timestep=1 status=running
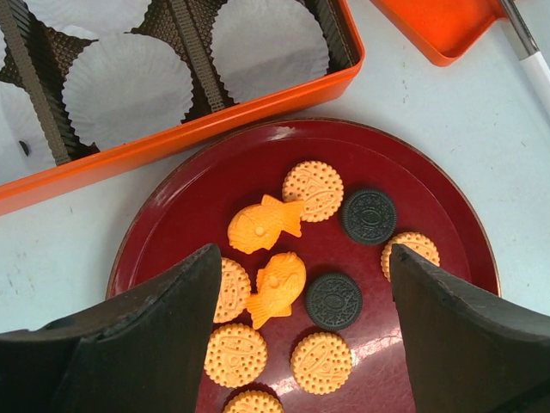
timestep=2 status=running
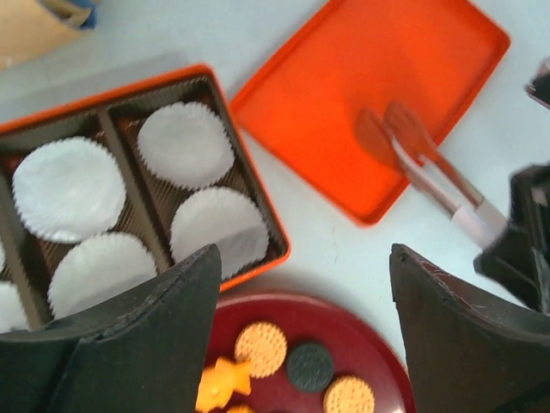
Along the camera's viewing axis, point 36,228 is 34.8 cm out.
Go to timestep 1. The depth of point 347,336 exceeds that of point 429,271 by 19.2 cm.
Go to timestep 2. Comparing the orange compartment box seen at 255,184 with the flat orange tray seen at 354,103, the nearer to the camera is the orange compartment box.
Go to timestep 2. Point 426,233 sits 39.3 cm from the camera.
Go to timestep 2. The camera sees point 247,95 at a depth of 40.9 cm.
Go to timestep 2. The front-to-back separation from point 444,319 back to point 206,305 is 4.4 cm.
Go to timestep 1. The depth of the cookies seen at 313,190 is 28.8 cm.
